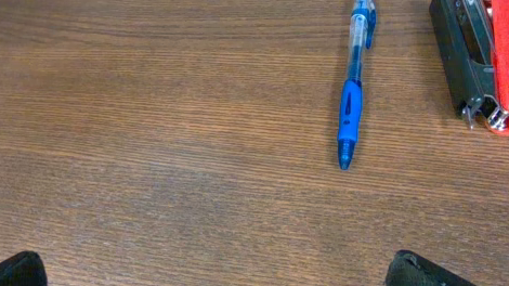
Distance from the jaw tips to the stapler @ (475, 16) along the approach axis? Tell me briefly.
Estimated 0.149 m.
Where does the blue pen @ (363, 22) sit relative to the end effector, in its frame, along all three axes? Tell me briefly.
The move is 0.095 m to the right, 0.043 m up and 0.174 m forward.
How should the TCP move vertically in its camera image, up or down, to point straight at the stapler @ (475, 16)? Tell me briefly.
Needs to go up.
Is the stapler @ (475, 16) leftwards compared to the claw?
No.
